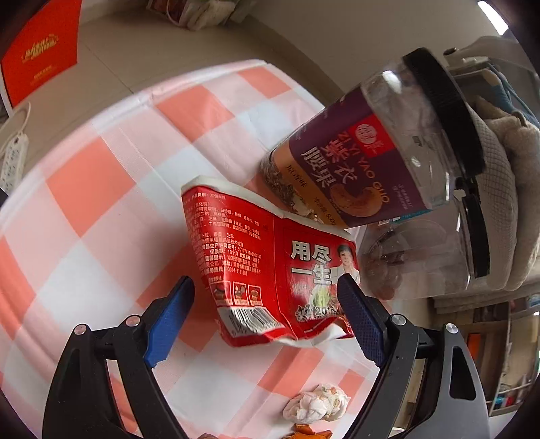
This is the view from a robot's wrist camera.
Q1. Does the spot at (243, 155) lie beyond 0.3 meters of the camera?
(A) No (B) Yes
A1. A

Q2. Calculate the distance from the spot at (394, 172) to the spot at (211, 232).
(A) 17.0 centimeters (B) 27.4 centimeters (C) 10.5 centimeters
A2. C

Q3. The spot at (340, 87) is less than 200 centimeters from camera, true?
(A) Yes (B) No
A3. A

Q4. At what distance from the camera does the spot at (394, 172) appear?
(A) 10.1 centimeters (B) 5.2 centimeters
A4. A

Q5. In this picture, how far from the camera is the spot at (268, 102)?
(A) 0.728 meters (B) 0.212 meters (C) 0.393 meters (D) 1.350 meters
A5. B

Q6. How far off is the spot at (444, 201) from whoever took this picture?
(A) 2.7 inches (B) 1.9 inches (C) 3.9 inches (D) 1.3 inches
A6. C

